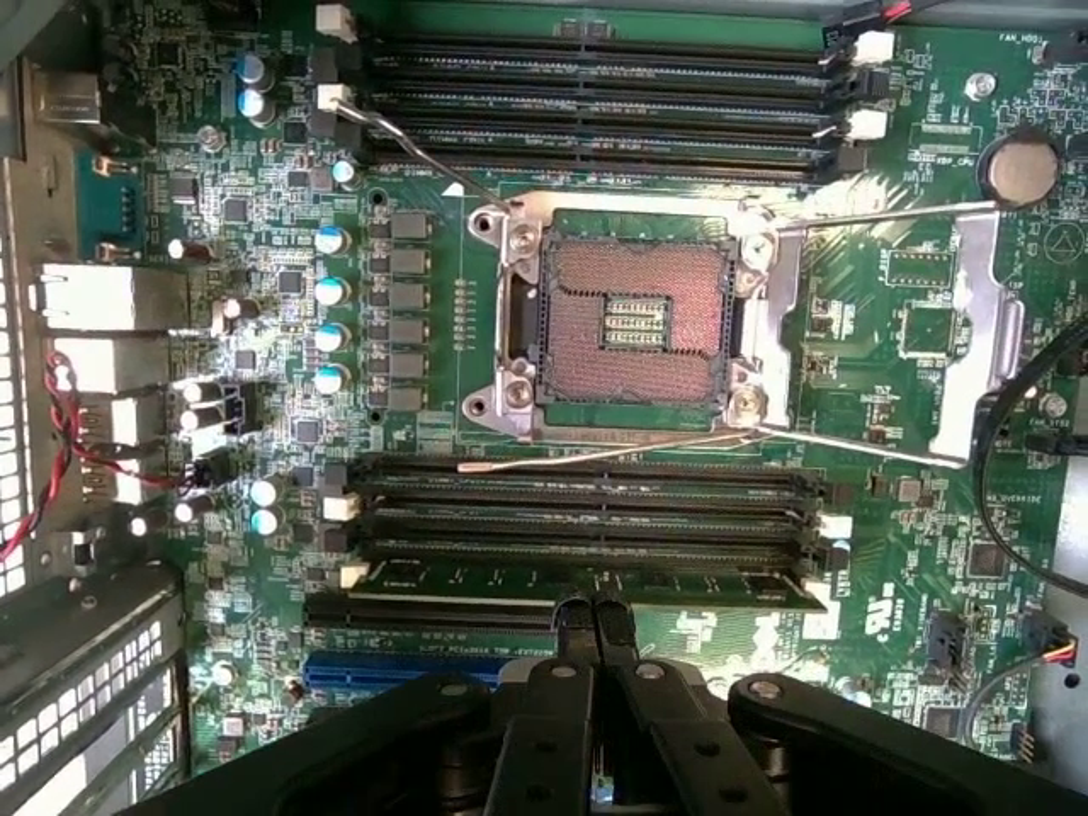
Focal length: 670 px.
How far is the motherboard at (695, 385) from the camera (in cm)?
18.3
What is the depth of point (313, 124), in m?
0.19
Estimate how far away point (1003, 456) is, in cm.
21.2
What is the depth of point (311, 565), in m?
0.22
